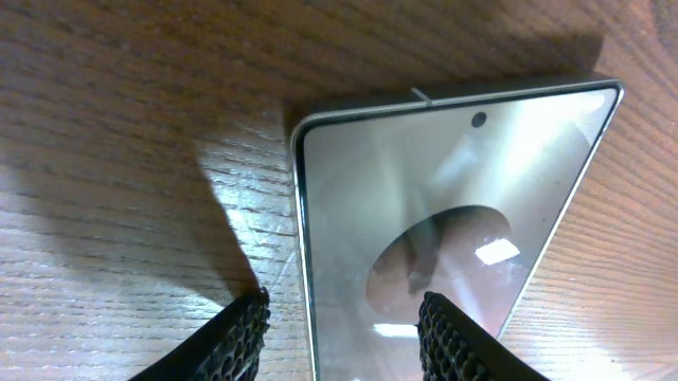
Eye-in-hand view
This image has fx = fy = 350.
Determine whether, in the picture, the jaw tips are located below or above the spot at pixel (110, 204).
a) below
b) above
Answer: a) below
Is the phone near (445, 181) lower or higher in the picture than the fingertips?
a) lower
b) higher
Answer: b) higher
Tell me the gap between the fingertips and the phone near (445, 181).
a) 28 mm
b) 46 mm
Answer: b) 46 mm
